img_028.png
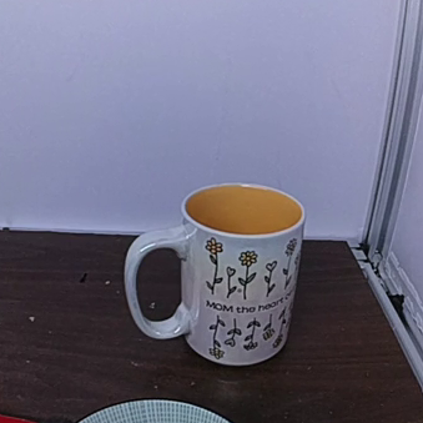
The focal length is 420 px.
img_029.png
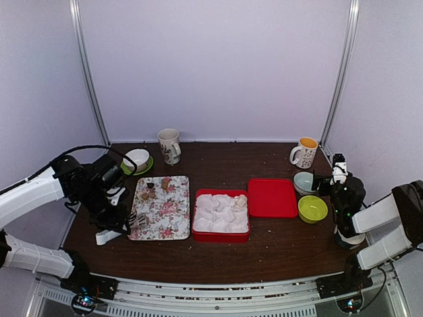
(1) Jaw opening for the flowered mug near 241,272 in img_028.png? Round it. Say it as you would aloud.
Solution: Twelve centimetres.
